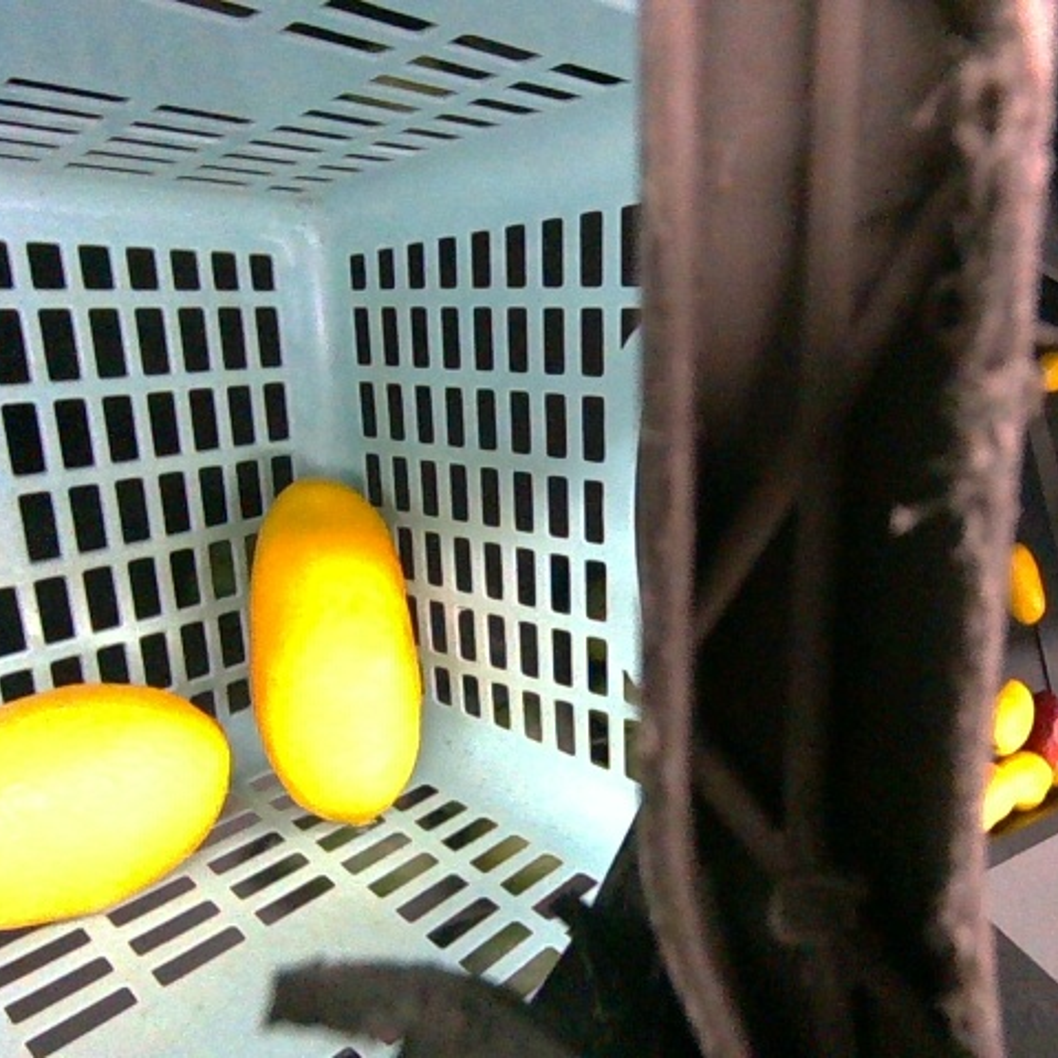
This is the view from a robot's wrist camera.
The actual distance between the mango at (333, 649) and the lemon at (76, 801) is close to 7.7 centimetres.
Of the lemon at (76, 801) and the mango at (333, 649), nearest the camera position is the lemon.
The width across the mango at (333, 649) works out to 5.2 centimetres.
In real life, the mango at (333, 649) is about 11.3 centimetres long.
